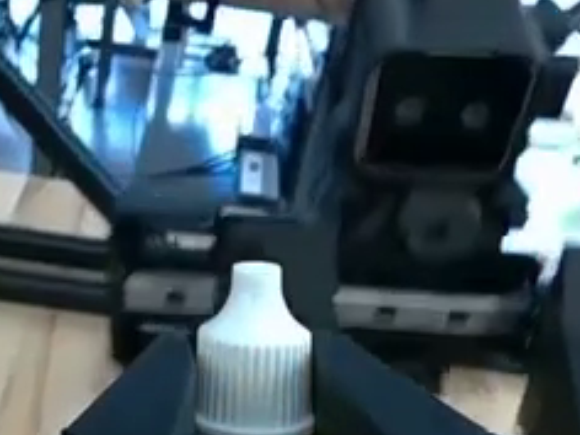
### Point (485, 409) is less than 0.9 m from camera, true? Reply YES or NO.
YES

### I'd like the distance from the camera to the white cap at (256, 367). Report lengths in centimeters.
9.3 cm

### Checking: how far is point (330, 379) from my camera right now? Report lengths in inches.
3.6 in

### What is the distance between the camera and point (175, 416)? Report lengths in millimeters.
79 mm

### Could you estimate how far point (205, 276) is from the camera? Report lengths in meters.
0.227 m

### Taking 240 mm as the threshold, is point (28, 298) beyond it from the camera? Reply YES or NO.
YES

